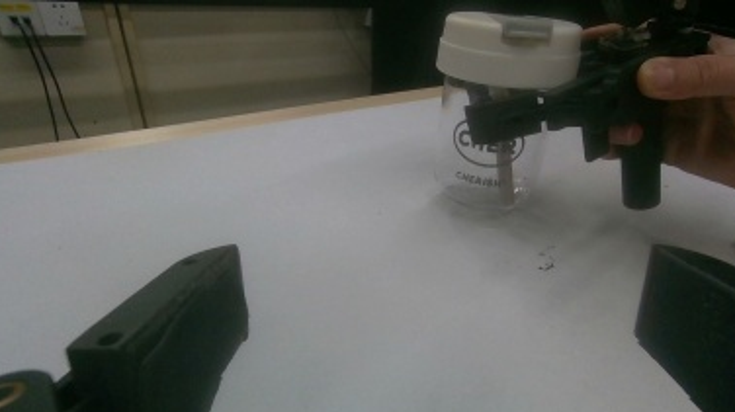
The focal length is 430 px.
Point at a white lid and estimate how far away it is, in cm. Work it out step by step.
Pixel: (501, 51)
Edge pixels: (440, 45), (578, 57)
Span in the image = √((578 - 440)² + (57 - 45)²) = 139 px
True span ≈ 7.5 cm
Distance = focal length × true span / span in the image = 430 × 7.5 / 139 = 23.2 cm
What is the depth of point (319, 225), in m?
0.266
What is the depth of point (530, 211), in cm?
30.1
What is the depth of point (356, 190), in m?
0.308
